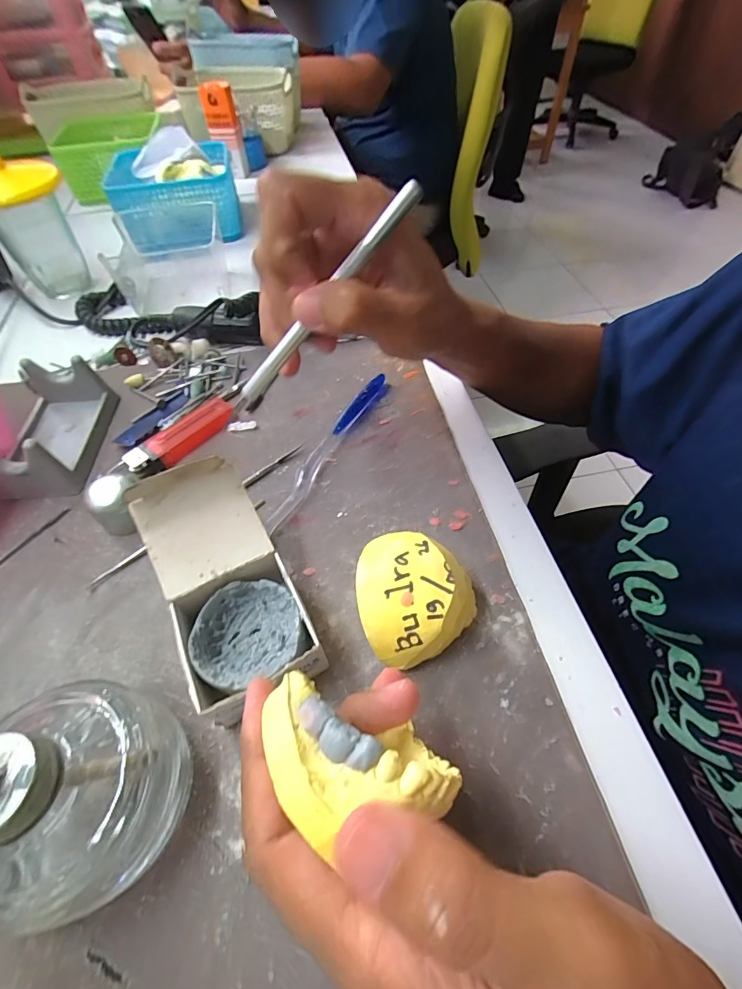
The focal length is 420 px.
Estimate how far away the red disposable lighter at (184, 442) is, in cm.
29.7
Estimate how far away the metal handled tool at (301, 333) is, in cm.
19.0
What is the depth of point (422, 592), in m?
0.20
